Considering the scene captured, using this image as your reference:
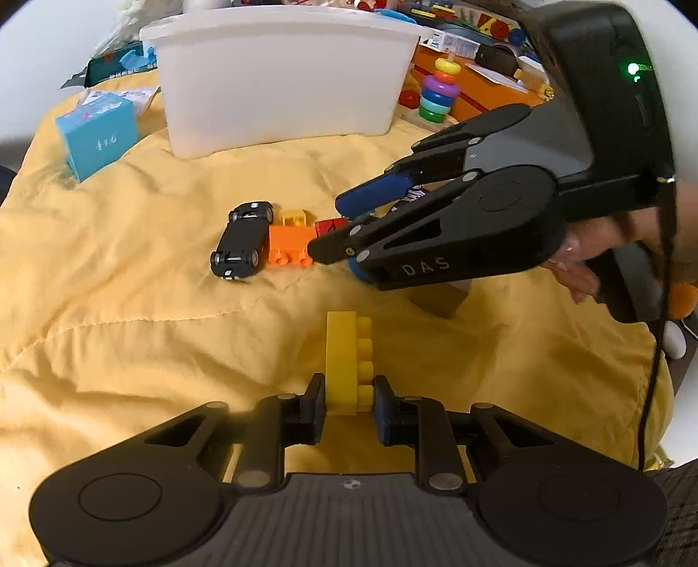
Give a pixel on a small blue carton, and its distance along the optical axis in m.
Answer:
(97, 132), 0.200 m

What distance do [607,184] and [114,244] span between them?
0.825ft

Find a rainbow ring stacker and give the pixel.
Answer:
[438,93]

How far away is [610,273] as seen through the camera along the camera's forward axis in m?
0.112

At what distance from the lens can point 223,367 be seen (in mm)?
148

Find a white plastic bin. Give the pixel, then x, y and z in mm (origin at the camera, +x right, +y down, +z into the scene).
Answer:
(278, 83), at (-58, -190, 220)

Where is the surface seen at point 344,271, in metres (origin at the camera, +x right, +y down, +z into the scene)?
(-0.003, -0.023, 0.194)

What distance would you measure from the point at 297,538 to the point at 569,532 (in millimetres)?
49

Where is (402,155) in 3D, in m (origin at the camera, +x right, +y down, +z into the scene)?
(0.053, -0.152, 0.293)

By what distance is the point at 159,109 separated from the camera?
28.5cm

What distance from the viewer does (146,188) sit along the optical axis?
0.200 meters

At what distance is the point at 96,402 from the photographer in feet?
0.387

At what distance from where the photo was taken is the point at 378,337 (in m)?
0.174

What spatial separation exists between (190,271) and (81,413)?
102 mm

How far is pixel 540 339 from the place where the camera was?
19.0cm

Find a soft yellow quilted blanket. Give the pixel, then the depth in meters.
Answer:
[131, 339], 0.143 meters

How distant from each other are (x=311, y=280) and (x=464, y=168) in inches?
4.13

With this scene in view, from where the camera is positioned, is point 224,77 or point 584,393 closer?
point 584,393

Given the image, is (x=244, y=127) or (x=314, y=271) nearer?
(x=314, y=271)

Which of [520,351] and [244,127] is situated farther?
[244,127]

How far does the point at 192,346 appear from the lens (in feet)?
0.494
